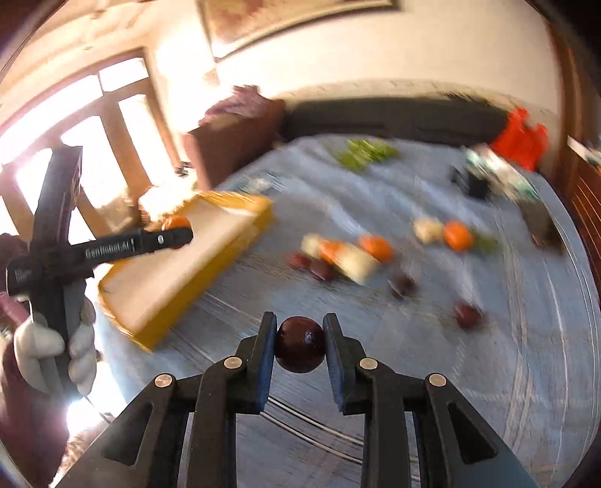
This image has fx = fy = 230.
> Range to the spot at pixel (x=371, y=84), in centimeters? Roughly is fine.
Depth: 129 cm.
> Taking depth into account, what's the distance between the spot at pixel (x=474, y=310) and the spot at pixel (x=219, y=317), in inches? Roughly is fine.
That's roughly 11 in.
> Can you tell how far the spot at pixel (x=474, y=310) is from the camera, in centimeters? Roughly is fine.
18 cm.
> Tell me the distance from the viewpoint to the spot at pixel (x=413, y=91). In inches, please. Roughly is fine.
About 45 in.
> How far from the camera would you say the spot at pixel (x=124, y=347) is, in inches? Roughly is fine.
Somewhere near 10 in.
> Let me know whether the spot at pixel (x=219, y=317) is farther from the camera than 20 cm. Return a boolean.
true
